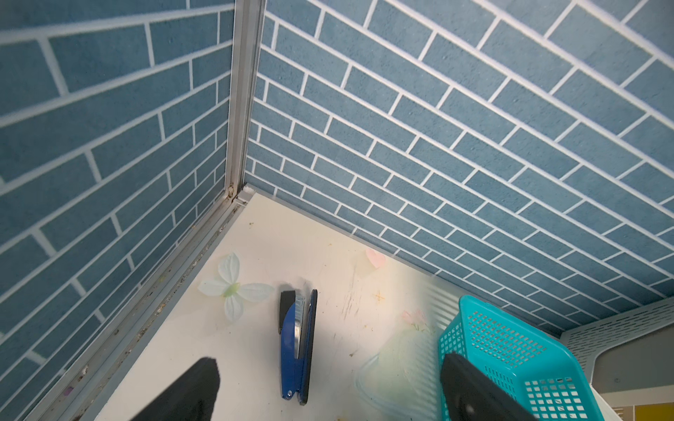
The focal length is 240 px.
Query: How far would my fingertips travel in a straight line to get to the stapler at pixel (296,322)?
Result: The fingertips are 0.302 m from the stapler at pixel (296,322).
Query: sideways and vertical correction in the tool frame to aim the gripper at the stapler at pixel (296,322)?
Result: To center the stapler at pixel (296,322) on the tool axis, the gripper moves 0.053 m to the left and 0.211 m down.
